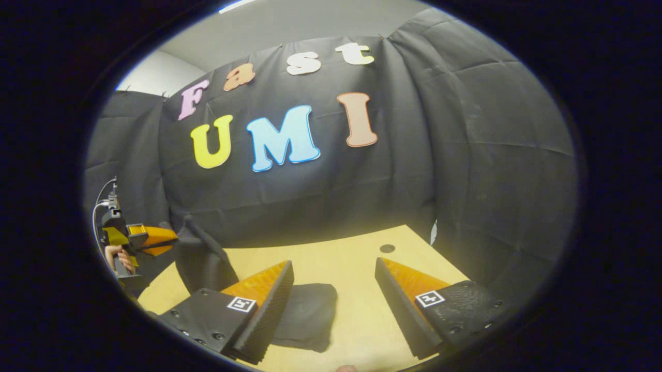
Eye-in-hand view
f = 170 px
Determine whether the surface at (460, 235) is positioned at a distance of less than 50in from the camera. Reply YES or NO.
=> YES.
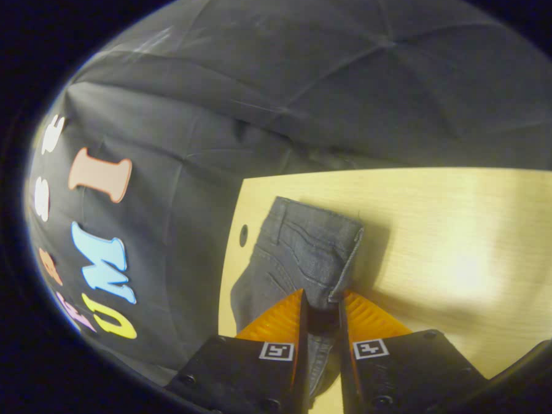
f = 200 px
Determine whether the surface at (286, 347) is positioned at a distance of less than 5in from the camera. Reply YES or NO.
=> YES.
